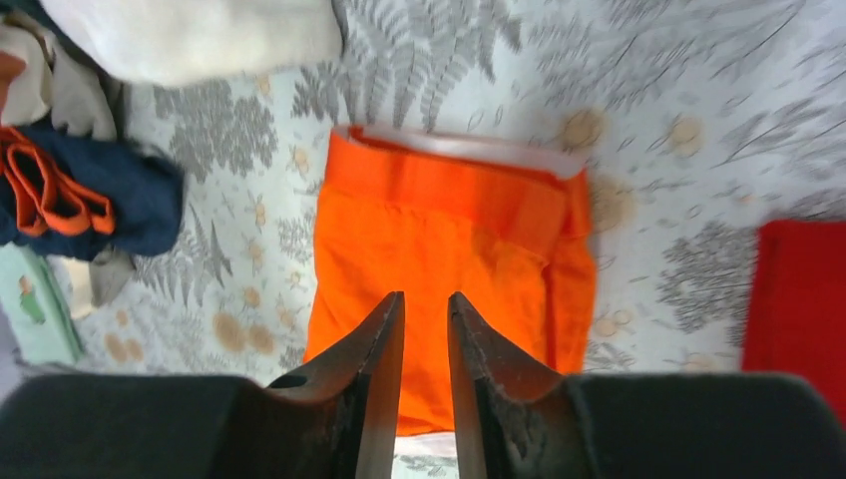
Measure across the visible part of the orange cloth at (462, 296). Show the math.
Actual span ≈ 16.3 cm
Opposite edges: (316, 268), (589, 322)
Span in the image = √((589 - 316)² + (322 - 268)²) = 278 px
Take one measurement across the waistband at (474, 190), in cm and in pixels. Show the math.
Actual span ≈ 14.4 cm
Opposite edges: (327, 164), (588, 211)
Span in the image = √((588 - 327)² + (211 - 164)²) = 265 px
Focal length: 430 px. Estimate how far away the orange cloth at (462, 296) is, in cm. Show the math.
Distance from the camera = focal length · actual span / span in the image = 430 · 16.3 / 278 = 25.2 cm
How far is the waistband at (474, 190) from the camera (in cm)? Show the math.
Distance from the camera = focal length · actual span / span in the image = 430 · 14.4 / 265 = 23.4 cm
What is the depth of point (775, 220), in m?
0.188
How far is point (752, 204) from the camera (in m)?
0.190
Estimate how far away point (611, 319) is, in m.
0.234
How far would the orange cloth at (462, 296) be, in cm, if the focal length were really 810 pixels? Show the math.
Distance from the camera = focal length · actual span / span in the image = 810 · 16.3 / 278 = 47.5 cm
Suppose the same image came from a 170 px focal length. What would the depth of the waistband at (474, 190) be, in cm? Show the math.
Distance from the camera = focal length · actual span / span in the image = 170 · 14.4 / 265 = 9.2 cm
